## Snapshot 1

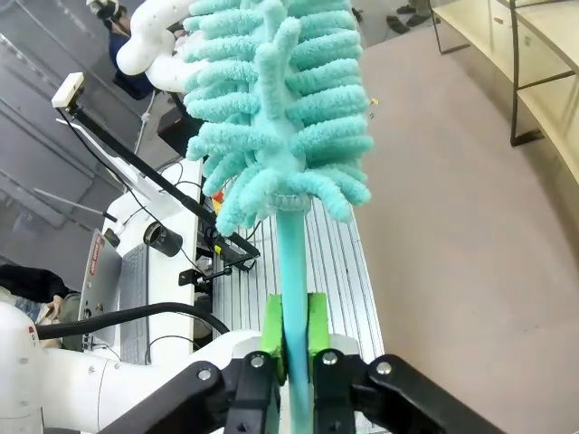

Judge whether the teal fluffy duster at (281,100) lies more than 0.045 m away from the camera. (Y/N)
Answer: Y
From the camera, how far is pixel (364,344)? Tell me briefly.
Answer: I'd say 0.701 m.
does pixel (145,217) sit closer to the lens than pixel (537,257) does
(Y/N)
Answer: N
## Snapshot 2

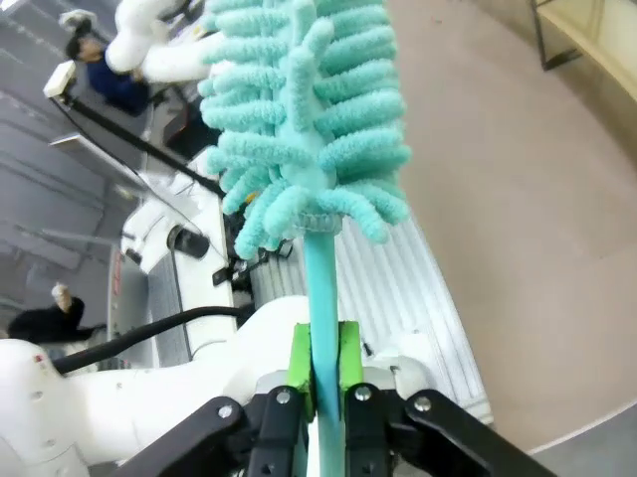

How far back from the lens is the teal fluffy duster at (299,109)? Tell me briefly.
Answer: 0.097 m from the camera.
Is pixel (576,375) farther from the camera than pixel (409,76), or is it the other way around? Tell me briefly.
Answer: Pixel (409,76) is further away.
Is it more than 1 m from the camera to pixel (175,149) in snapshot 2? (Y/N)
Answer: Y
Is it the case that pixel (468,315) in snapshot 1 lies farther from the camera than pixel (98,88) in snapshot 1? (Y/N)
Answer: N
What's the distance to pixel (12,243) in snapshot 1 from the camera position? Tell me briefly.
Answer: The depth is 2.349 m.
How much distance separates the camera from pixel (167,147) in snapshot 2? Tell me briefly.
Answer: Depth: 2.277 m.
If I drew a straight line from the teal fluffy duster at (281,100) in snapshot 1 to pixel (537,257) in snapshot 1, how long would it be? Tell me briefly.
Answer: It's about 0.610 m.
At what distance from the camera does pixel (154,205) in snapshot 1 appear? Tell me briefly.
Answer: The depth is 1.038 m.
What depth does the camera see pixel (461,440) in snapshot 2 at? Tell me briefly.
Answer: The depth is 0.079 m.
